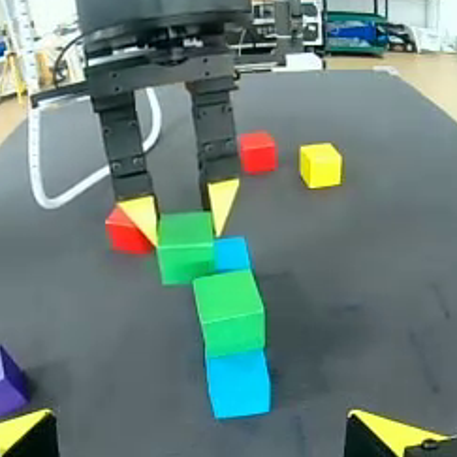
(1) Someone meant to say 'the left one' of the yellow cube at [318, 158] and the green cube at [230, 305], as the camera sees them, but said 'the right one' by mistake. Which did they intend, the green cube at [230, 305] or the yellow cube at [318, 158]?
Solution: the green cube
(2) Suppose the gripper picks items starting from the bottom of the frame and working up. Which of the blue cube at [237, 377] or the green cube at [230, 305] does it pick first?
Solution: the blue cube
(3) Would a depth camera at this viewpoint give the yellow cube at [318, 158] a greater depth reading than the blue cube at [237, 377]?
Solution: yes
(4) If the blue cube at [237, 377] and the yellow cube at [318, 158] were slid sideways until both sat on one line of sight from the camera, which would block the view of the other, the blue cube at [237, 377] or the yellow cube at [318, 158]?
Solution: the blue cube
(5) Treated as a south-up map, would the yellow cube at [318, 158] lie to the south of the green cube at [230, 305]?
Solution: yes
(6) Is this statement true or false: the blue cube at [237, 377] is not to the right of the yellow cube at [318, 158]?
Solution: true
